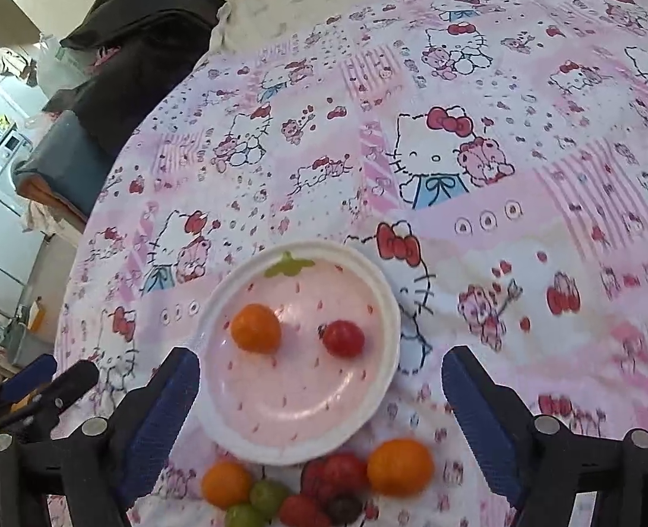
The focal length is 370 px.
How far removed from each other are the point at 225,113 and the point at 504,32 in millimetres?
461

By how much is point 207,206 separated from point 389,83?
28.7 centimetres

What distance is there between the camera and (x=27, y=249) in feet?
6.737

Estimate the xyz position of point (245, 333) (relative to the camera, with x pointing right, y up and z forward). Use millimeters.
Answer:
(-66, -59, 301)

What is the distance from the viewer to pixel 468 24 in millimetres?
421

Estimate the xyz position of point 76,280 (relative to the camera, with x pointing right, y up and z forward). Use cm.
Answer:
(-36.5, -2.7, 45.1)

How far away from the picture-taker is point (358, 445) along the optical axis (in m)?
0.242

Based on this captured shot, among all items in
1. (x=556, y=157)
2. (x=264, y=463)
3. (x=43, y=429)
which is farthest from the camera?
(x=556, y=157)

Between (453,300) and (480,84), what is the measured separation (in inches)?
10.26

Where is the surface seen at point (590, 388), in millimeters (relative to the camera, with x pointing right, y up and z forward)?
(172, -82, 181)

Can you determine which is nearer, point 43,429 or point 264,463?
point 43,429

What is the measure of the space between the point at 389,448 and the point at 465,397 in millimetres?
139

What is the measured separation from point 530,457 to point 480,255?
0.216 m

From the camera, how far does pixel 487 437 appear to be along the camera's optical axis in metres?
0.077

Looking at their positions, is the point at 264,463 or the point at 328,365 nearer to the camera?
the point at 264,463

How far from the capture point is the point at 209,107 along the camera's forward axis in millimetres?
612

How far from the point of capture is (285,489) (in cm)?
23.5

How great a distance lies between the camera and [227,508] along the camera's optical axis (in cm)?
22.9

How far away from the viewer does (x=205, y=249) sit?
40.1 cm

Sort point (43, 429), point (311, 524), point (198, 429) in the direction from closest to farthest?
1. point (43, 429)
2. point (311, 524)
3. point (198, 429)

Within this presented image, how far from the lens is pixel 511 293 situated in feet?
0.781

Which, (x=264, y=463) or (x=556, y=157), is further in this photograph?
(x=556, y=157)

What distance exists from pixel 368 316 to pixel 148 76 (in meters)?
0.912
